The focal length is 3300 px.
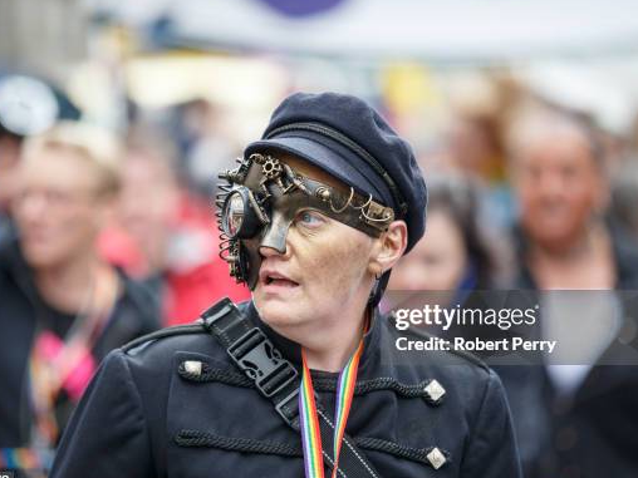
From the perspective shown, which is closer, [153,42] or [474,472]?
[474,472]

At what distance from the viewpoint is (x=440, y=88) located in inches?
1103

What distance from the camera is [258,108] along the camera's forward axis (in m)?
27.3

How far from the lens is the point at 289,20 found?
21470mm

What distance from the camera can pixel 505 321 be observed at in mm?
9548

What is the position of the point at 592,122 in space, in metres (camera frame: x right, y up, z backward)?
(1.33, 0.57, -16.05)

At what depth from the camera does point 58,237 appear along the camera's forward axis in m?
14.3

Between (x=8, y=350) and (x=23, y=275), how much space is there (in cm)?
60

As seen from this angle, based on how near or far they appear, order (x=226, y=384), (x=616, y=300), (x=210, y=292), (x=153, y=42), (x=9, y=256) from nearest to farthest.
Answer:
1. (x=226, y=384)
2. (x=616, y=300)
3. (x=9, y=256)
4. (x=210, y=292)
5. (x=153, y=42)

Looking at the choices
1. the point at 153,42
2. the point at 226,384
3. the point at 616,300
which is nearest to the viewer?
the point at 226,384

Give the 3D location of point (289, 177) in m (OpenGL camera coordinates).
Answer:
(-0.07, 0.15, -8.22)

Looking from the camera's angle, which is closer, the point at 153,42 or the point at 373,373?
the point at 373,373

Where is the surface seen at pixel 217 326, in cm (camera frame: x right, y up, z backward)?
(-26, -23, -863)

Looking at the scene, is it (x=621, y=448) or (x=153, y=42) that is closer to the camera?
(x=621, y=448)

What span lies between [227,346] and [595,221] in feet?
23.4

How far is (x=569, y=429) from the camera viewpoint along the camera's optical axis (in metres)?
13.9

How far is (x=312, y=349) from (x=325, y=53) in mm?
13261

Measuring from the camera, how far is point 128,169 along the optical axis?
806 inches

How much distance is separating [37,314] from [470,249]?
6.61ft

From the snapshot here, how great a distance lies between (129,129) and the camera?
846 inches

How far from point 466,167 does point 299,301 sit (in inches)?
610

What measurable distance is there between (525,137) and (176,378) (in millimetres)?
7431

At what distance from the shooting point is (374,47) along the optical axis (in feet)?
70.5
